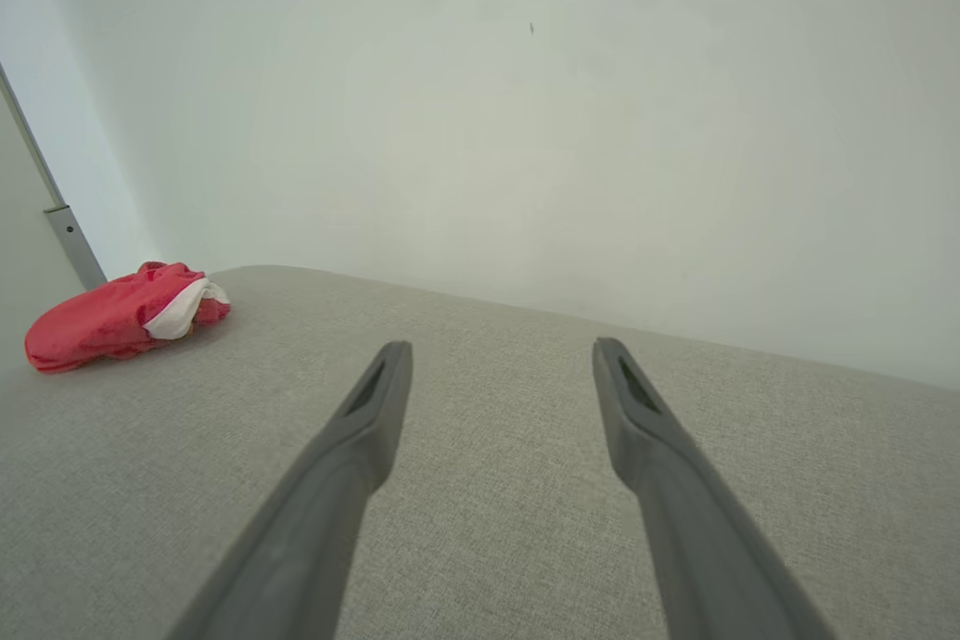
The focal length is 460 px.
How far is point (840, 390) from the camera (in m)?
0.31
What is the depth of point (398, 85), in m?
0.57
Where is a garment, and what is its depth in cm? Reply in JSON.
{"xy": [114, 317], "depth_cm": 34.8}
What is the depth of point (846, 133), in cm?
39.5
